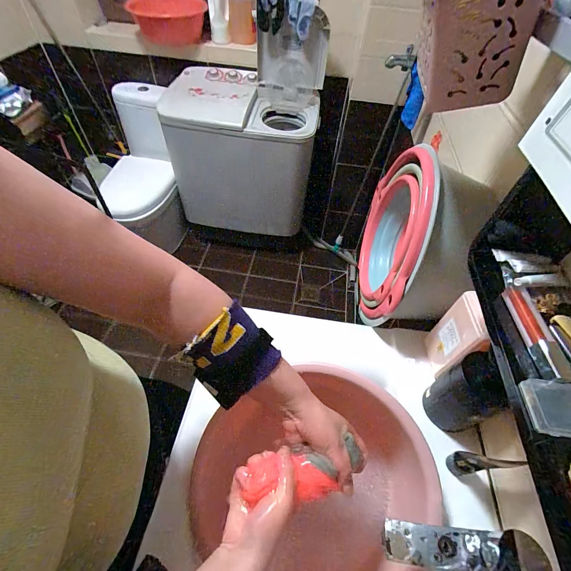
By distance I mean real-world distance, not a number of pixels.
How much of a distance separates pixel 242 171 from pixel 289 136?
337 millimetres

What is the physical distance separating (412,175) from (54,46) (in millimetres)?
2283

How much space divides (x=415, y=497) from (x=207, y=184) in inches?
66.39

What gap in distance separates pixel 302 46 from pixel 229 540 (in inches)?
67.27

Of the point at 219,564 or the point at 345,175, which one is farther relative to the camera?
the point at 345,175

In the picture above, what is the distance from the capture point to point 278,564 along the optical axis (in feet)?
1.465

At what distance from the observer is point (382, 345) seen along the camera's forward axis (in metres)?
0.626

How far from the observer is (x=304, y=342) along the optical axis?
65.2 centimetres

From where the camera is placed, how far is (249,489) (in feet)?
1.121

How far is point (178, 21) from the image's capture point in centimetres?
167.3

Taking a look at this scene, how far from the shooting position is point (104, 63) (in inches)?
69.08

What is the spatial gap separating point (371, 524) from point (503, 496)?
0.645 ft

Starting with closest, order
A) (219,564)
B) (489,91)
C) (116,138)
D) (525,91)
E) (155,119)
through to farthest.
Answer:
(219,564) < (489,91) < (525,91) < (155,119) < (116,138)

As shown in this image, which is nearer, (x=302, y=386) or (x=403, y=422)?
(x=302, y=386)

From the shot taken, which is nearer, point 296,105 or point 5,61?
point 296,105

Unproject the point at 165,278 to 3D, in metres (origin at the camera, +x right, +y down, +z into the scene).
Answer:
(-0.131, -0.008, 0.325)

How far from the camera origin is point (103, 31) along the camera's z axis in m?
1.925

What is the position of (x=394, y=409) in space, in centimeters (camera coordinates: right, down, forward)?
(15.6, 17.7, 42.6)

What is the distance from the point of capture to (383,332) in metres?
0.636

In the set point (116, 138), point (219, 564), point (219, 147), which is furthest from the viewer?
point (116, 138)

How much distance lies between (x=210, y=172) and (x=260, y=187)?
0.287 meters

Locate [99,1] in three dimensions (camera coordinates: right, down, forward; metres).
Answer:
(-1.079, -1.644, 1.728)

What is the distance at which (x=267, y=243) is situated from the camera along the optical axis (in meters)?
1.943
